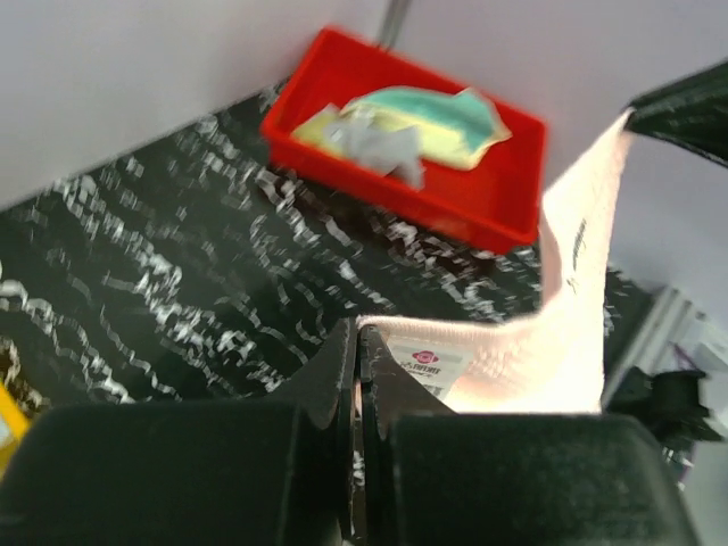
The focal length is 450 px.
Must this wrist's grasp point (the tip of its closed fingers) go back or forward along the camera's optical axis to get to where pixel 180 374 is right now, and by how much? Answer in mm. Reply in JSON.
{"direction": "forward", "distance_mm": 372}

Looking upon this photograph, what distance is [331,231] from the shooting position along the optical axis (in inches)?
26.36

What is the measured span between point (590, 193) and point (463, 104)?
62.7 cm

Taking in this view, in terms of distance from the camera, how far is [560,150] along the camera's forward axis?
2.676 ft

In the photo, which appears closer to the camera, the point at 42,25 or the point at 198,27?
the point at 42,25

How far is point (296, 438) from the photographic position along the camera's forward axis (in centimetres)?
3.9

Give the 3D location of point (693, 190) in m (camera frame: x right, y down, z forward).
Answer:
(0.525, -0.139, 0.703)

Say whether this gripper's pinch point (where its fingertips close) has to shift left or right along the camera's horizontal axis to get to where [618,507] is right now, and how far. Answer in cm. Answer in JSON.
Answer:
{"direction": "right", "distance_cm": 1.9}

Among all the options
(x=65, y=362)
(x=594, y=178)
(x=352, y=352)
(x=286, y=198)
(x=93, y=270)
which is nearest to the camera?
(x=352, y=352)

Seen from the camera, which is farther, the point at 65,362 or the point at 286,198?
the point at 286,198

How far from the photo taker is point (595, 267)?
0.763 feet

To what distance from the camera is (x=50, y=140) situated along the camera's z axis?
53.8 cm

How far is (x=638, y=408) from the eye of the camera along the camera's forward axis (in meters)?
0.596

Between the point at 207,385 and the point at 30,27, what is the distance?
0.410 metres

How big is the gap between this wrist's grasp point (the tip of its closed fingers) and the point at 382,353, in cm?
4.0

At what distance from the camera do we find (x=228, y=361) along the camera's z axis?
544mm

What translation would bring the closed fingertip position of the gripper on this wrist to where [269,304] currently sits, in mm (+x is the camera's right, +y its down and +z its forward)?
(-127, 17, 442)

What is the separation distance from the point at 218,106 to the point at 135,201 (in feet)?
0.723

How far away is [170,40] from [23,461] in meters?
0.654

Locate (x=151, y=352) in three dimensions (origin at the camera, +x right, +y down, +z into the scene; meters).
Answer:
(-0.254, 0.089, 0.524)

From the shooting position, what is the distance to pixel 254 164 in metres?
0.688

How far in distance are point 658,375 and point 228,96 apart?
75.3 cm

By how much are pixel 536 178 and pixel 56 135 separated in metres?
0.693

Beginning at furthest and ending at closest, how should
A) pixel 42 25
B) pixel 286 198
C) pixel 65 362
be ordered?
pixel 286 198 → pixel 65 362 → pixel 42 25

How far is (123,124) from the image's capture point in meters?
0.602

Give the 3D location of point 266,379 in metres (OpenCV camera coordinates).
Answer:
(-0.122, 0.126, 0.546)

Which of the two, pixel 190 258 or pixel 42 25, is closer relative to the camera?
pixel 42 25
